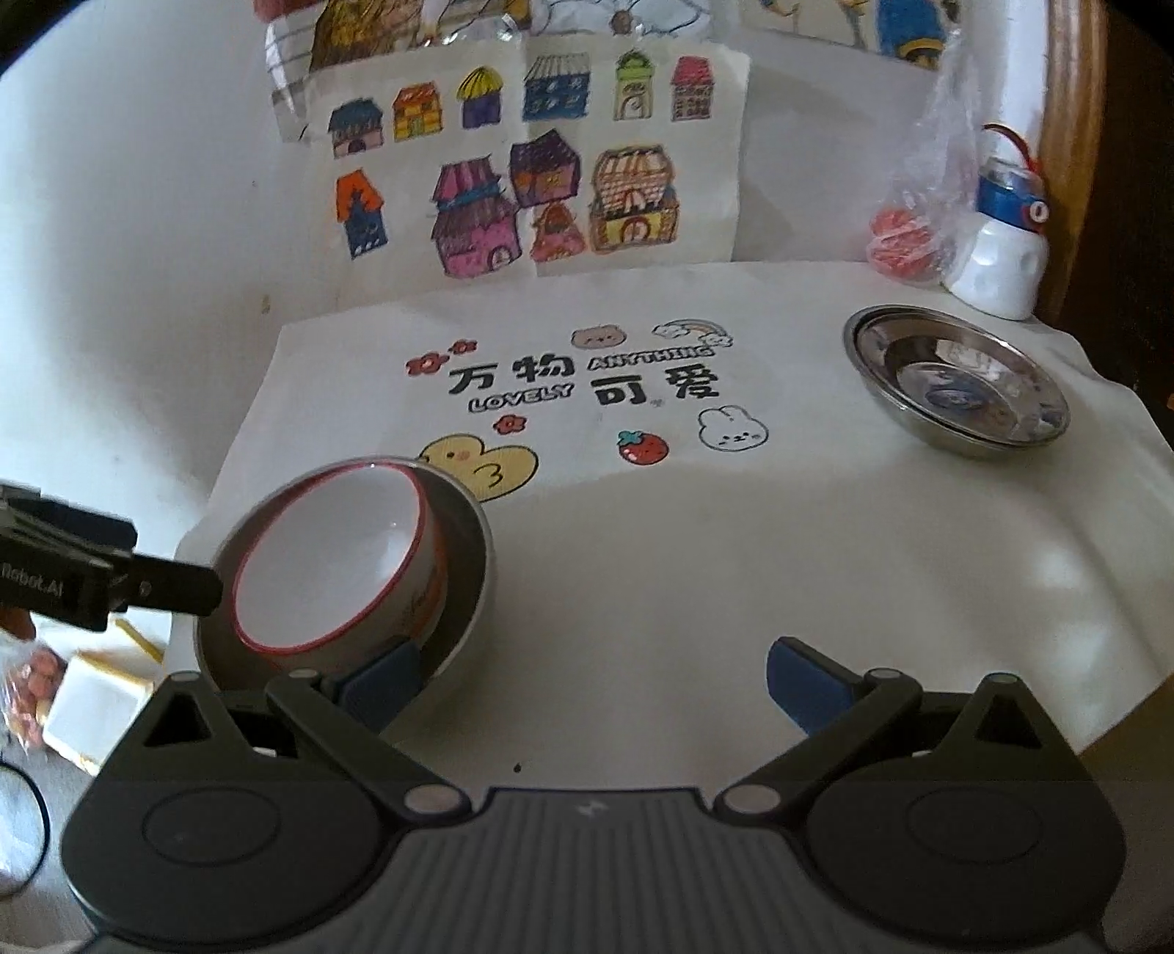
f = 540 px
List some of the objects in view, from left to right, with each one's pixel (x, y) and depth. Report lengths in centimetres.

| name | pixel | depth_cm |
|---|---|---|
| shallow stainless steel bowl | [230, 664] | 17.0 |
| white bowl with red rim | [353, 562] | 18.3 |
| paper with house drawings | [453, 164] | 39.3 |
| clear plastic bag | [913, 231] | 41.5 |
| shallow stainless steel bowl | [948, 381] | 32.5 |

